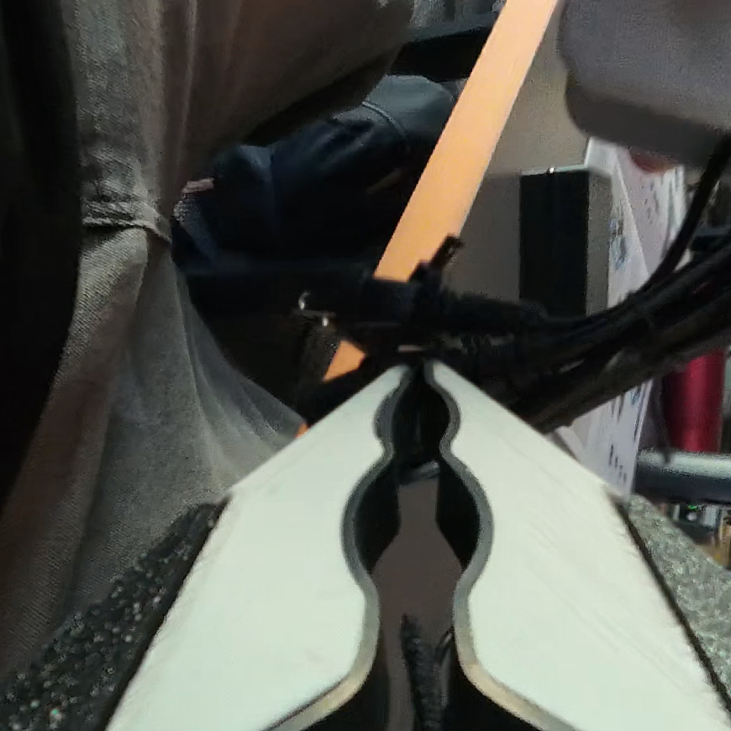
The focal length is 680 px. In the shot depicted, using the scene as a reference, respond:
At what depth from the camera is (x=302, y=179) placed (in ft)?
2.96

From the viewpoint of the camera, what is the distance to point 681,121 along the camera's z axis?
155 mm

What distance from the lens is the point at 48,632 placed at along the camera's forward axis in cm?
22.0

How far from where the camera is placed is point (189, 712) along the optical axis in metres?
0.07

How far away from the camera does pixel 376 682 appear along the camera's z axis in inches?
2.77

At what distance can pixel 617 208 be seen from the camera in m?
0.48

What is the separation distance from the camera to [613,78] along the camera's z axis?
0.432 feet
